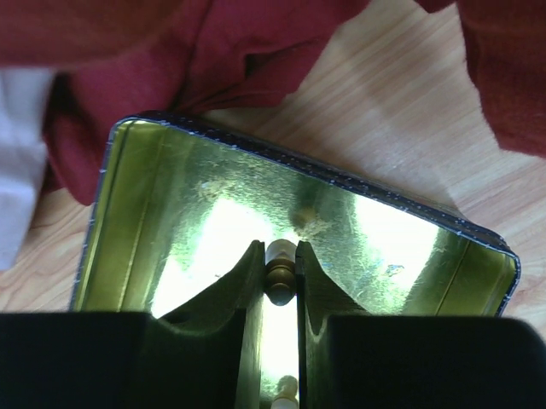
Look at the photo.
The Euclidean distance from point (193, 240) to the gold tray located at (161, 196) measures 3cm.
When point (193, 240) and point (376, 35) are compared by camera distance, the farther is point (193, 240).
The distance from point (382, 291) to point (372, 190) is 6cm.
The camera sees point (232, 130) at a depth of 19cm.
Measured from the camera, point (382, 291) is 20cm away.
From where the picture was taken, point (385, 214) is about 19cm away.
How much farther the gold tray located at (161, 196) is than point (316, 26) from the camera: 3cm.
